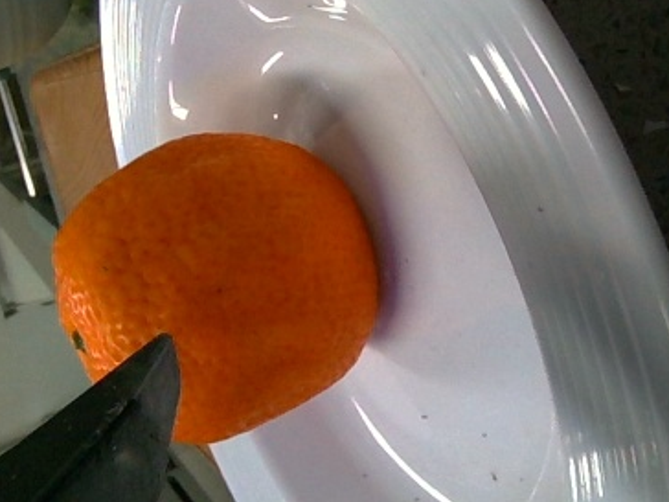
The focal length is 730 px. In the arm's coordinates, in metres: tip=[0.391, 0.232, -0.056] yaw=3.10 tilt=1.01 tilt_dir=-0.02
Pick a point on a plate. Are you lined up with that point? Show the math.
Plate: at (515, 456)
Where the gripper would land if lowered straight down: (659, 262)
Gap right in the picture ≈ -0.016 m
Gap up in the picture ≈ -0.061 m
Picture right, in the arm's axes = (cos(yaw), sin(yaw)) = (cos(3.10), sin(3.10)) = (-0.999, 0.042)
Picture up, in the arm's axes = (-sin(yaw), cos(yaw)) = (-0.042, -0.999)
Move = gap right * picture right + gap up * picture up = -0.016 * (-0.999, 0.042) + (-0.061) * (-0.042, -0.999) = (0.019, 0.060) m
Goal = tip + move = (0.391, 0.232) + (0.019, 0.060) = (0.410, 0.292) m
Distance to move = sqrt(0.019^2 + 0.060^2) = 0.063 m
Lined up (within 0.02 m)? 0.063 >= 0.02, so no
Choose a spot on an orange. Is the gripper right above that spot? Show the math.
Orange: at (225, 243)
Where the gripper would land if lowered straight down: (659, 262)
Gap right in the picture ≈ -0.068 m
Gap up in the picture ≈ -0.020 m (as if seen from straight overhead; perspective puts the point's pixel above the landing spot)
Picture right, in the arm's axes = (cos(yaw), sin(yaw)) = (cos(3.10), sin(3.10)) = (-0.999, 0.042)
Picture up, in the arm's axes = (-sin(yaw), cos(yaw)) = (-0.042, -0.999)
Move = gap right * picture right + gap up * picture up = -0.068 * (-0.999, 0.042) + (-0.020) * (-0.042, -0.999) = (0.069, 0.017) m
Goal = tip + move = (0.391, 0.232) + (0.069, 0.017) = (0.460, 0.249) m
Distance to move = sqrt(0.069^2 + 0.017^2) = 0.071 m
Lined up (within 0.02 m)? 0.071 >= 0.02, so no
